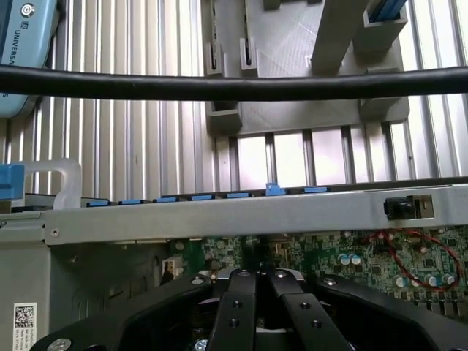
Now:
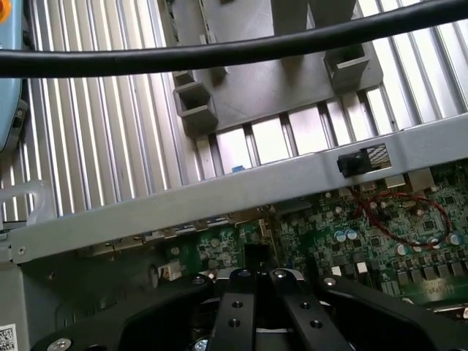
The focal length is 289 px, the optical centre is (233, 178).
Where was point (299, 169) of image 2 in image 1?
[347, 204]
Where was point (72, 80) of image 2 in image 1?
[99, 55]
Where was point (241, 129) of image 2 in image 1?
[263, 137]
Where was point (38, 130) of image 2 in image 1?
[56, 99]
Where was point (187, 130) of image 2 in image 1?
[210, 129]
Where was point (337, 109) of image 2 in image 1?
[359, 135]
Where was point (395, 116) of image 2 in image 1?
[413, 153]
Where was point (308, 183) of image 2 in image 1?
[353, 219]
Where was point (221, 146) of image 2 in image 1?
[240, 151]
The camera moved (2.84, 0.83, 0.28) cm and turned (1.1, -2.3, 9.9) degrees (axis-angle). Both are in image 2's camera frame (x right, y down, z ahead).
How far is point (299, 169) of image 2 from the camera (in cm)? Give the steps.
Same point in image 1: (347, 204)
Lens distortion: small
Corrected for the turn = (347, 204) rotated by (-1.1, 2.3, -9.9) degrees = (364, 189)
Parallax in x = 364 - 299 = 65 px
Pixels from centre = 364 - 233 = 131 px
Depth = (focal length · move right - pixels from centre · move ahead) / parallax = (289 · 2.84 - 131 · 0.28) / 65 = (820.76 - 36.68) / 65 = 784.08 / 65 = 12.1 cm
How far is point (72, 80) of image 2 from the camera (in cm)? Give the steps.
Same point in image 1: (99, 55)
Lens distortion: small
Corrected for the turn = (99, 55) rotated by (-1.1, 2.3, -9.9) degrees = (96, 87)
Parallax in x = 96 - 72 = 24 px
Pixels from centre = 96 - 233 = -137 px
Depth = (focal length · move right - pixels from centre · move ahead) / parallax = (289 · 2.84 - (-137) · 0.28) / 24 = (820.76 - (-38.36)) / 24 = 859.12 / 24 = 35.8 cm
